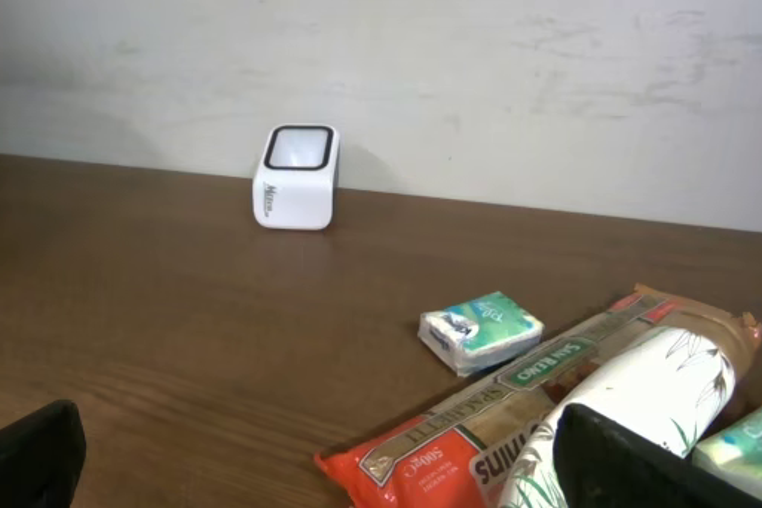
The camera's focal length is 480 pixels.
Q1. Find the depth of the small tissue pack. Answer in centimeters. Tell me briefly.
A1. Roughly 34 cm from the viewpoint.

Q2. How far to the left or right of where the gripper is pointing is the small tissue pack? Answer in centimeters. Tell me briefly.
A2. Close to 12 cm to the right.

